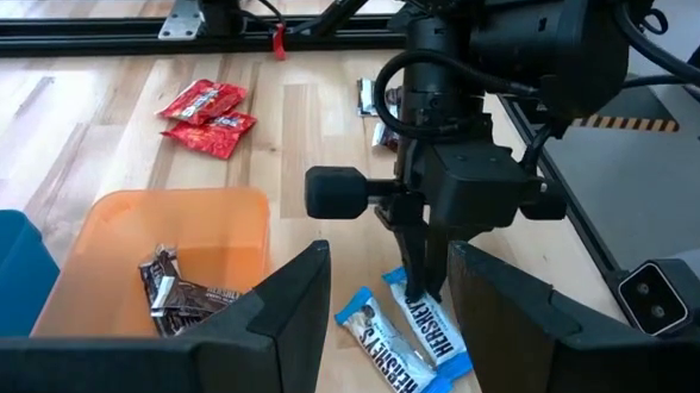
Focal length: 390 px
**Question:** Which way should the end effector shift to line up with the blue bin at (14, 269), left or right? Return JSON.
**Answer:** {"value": "left"}

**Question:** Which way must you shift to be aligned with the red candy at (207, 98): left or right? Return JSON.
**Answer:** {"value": "left"}

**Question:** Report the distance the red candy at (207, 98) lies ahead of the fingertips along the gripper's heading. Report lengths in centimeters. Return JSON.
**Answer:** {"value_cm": 36.8}

